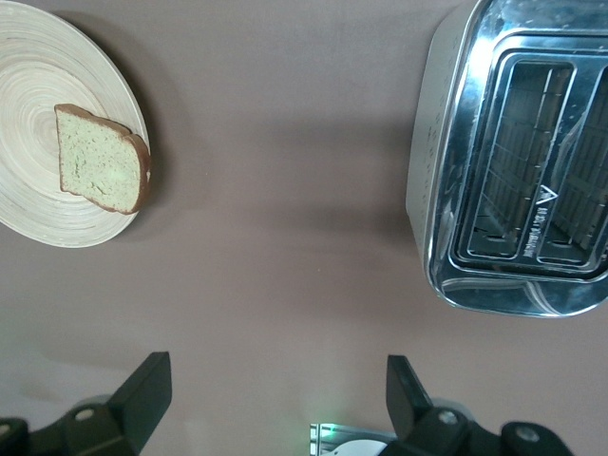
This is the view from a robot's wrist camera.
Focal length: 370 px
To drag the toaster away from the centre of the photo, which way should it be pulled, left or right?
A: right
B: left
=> A: right
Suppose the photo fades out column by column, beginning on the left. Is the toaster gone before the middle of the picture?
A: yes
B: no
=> B: no
